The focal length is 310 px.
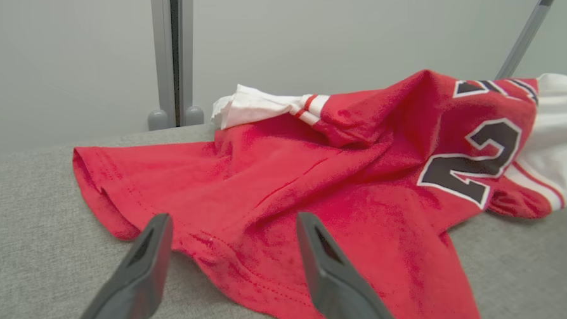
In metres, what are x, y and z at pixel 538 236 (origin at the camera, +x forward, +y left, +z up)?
(0.234, -0.180, -0.055)

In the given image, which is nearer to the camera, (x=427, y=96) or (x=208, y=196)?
(x=208, y=196)

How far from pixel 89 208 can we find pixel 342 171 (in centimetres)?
16.3

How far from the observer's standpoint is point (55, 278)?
136 mm

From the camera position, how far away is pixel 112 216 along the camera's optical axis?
0.174 meters

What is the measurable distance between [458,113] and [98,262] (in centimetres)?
23.4

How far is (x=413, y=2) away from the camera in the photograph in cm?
76.0

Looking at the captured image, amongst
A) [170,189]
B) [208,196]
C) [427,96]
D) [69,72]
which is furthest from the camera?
[69,72]

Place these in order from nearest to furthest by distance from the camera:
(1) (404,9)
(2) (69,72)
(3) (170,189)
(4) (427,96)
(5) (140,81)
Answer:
(3) (170,189) < (4) (427,96) < (2) (69,72) < (5) (140,81) < (1) (404,9)

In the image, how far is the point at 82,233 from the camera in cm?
16.5

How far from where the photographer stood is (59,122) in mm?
505

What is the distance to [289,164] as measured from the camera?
0.198 meters

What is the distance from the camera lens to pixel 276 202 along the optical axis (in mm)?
167

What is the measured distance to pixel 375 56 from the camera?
79.5 centimetres

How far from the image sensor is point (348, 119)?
0.215 metres

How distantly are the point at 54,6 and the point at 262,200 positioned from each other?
478 mm

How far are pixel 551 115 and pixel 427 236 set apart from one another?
0.154m

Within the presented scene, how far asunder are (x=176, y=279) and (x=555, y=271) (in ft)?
0.767

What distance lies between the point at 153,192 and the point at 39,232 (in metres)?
0.069

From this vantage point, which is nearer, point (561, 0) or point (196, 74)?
point (196, 74)

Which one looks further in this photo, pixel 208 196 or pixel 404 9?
pixel 404 9

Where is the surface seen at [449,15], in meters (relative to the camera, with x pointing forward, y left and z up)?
(0.834, -0.391, 0.339)

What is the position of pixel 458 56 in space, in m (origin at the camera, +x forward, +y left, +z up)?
(0.932, -0.464, 0.271)
